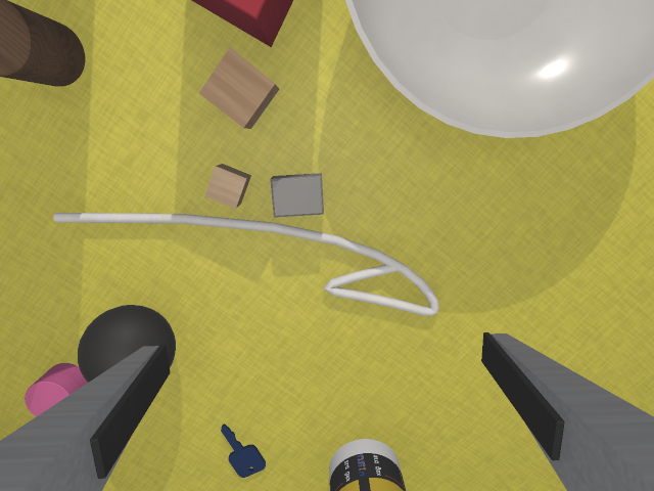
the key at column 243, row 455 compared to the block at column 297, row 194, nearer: The block
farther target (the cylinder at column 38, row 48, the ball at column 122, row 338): The ball
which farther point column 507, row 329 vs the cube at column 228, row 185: Point column 507, row 329
